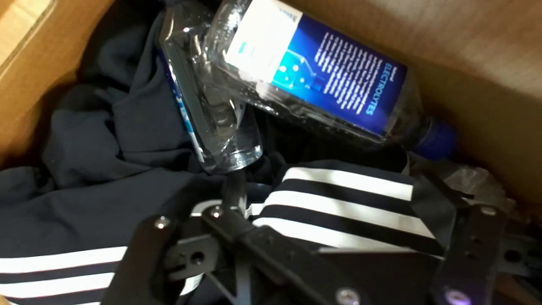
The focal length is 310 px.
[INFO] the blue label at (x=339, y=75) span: 7.2 cm
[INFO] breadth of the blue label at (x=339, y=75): 4.7 cm
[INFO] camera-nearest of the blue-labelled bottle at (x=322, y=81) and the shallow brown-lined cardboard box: the shallow brown-lined cardboard box
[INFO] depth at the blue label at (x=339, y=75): 18.5 cm
